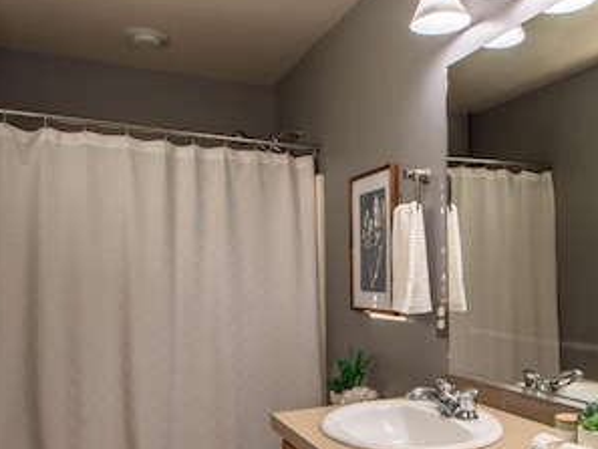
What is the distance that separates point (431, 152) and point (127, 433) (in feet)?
5.65

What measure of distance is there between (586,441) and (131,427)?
2.02 meters

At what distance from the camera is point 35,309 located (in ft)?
8.35

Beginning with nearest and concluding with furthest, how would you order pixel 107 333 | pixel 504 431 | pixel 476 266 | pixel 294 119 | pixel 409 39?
pixel 504 431 < pixel 476 266 < pixel 409 39 < pixel 107 333 < pixel 294 119

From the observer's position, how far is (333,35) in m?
2.81

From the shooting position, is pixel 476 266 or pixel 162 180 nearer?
pixel 476 266

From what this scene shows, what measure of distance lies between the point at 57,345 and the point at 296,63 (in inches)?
70.9

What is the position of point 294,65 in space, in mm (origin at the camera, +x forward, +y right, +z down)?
(3329, 7, -845)

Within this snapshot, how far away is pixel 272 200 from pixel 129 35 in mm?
1011

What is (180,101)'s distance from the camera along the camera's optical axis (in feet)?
11.7

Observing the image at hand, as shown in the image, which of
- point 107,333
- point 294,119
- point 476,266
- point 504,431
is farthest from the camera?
point 294,119

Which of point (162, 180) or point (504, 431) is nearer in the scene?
point (504, 431)

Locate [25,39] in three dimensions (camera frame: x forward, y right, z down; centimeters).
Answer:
(318, -125, -86)

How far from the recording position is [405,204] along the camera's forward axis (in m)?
2.01

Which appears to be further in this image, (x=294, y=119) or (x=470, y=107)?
(x=294, y=119)

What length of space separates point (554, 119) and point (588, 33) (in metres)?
0.22

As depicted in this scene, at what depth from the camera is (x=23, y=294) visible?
2.54 metres

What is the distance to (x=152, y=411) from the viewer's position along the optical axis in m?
2.60

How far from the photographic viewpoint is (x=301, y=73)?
3.24 metres

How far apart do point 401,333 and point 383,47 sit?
1084 mm

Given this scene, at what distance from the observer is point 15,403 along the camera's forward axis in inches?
97.9

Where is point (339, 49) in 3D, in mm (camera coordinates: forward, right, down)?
(2726, 200, -772)

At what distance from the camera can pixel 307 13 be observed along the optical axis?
270 centimetres
